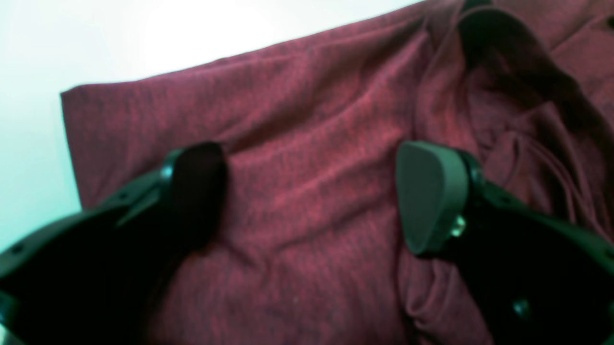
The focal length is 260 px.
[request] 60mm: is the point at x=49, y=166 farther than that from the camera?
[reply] Yes.
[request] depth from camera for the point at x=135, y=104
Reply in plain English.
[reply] Seen from the camera, the point at x=135, y=104 lies at a depth of 100mm.
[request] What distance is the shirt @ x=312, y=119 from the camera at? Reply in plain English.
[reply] The estimated depth of the shirt @ x=312, y=119 from the camera is 107mm.
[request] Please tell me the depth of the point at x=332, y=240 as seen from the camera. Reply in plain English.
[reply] Seen from the camera, the point at x=332, y=240 lies at a depth of 98mm.
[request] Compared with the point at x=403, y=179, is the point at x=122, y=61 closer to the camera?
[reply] No.
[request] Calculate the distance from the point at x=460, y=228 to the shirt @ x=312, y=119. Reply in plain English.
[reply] Between the point at x=460, y=228 and the shirt @ x=312, y=119, the distance is 66mm.
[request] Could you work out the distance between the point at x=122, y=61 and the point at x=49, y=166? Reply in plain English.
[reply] The point at x=49, y=166 lies at a distance from the point at x=122, y=61 of about 56mm.
